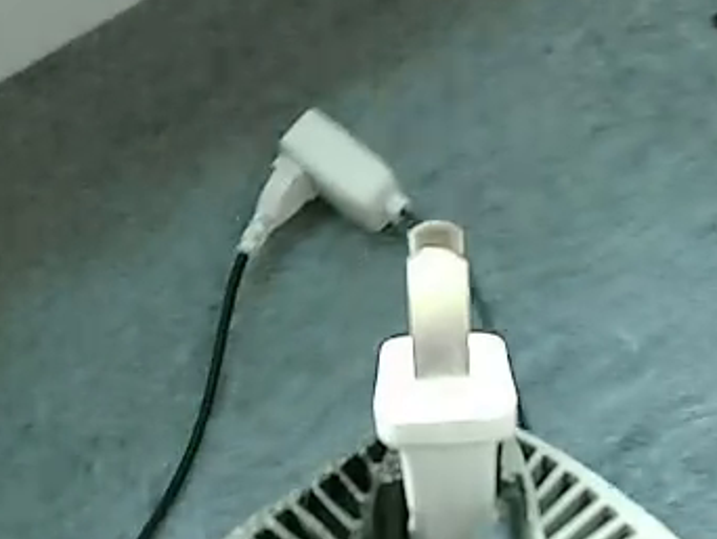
<question>When you look at this photo, can you tell me which of the two, the two-prong plug at pixel [443, 391] or the surface at [699, 72], is positioned farther away from the camera that took it?</question>
<answer>the surface at [699, 72]</answer>
<question>Camera distance of the surface at [172, 410] (inches)?</question>
<answer>15.1 inches</answer>
<question>Compare the depth of the surface at [32, 338] and the surface at [703, 397]. Which is farther?</question>
<answer>the surface at [32, 338]</answer>
<question>When you look at this photo, can you tell me which of the two, the surface at [204, 42] or the surface at [395, 198], is positioned farther away from the camera that took it?</question>
<answer>the surface at [204, 42]</answer>
<question>Looking at this photo, what's the depth of the surface at [437, 149] (inches)?</question>
<answer>15.6 inches</answer>
